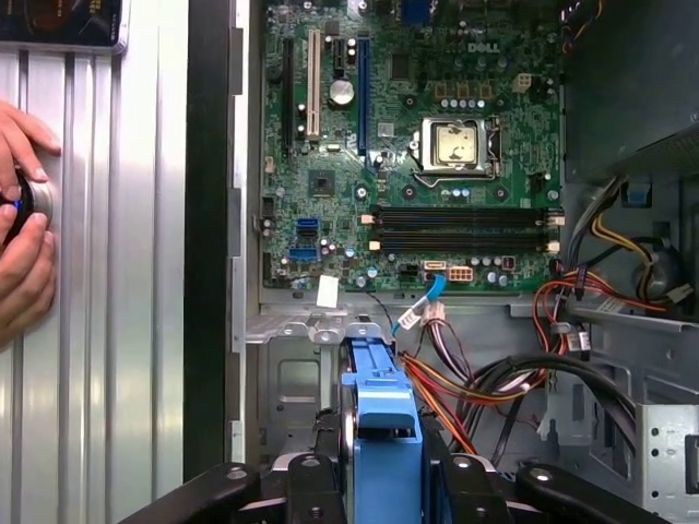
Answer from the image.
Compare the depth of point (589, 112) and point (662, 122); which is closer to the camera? It's point (662, 122).
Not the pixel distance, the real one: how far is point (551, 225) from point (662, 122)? I'd say 4.3 inches.
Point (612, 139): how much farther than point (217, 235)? By about 4.2 inches.
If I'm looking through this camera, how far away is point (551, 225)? Depth: 13.6 inches.
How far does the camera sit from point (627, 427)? It's roughly 9.7 inches from the lens.
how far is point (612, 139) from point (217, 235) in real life Roughly 11.0 inches.
